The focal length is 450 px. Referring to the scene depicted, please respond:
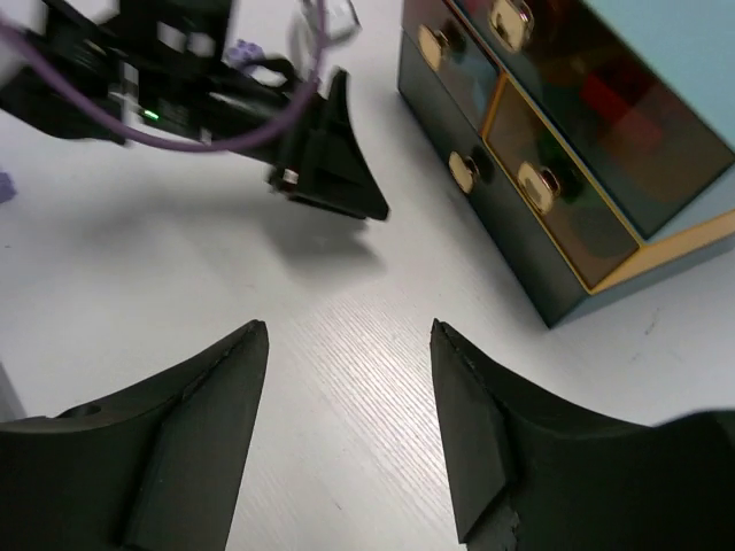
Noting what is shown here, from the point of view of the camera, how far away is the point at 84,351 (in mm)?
392

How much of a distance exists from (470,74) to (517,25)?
91 millimetres

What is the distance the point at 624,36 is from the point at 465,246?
236 millimetres

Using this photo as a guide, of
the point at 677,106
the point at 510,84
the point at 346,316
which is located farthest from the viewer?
the point at 346,316

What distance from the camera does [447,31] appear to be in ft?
1.25

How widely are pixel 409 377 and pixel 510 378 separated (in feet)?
0.97

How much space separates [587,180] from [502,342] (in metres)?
0.17

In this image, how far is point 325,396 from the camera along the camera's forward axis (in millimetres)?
379

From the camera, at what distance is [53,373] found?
0.38 metres

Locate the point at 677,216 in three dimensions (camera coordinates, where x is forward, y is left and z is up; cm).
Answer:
(23.8, -16.5, 3.5)

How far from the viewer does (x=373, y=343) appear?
0.40m

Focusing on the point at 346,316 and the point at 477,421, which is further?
the point at 346,316

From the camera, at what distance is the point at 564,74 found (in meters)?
0.28

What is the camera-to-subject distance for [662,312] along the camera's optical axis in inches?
16.48

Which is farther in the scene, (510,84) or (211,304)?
(211,304)

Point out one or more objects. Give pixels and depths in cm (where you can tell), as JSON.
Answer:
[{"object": "clear drawer", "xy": [606, 94]}, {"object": "bare table", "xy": [345, 379], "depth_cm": 38.6}]

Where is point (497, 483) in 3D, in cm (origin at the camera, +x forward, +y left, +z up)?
(7.9, -2.3, -3.6)

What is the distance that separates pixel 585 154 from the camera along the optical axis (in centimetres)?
28.5
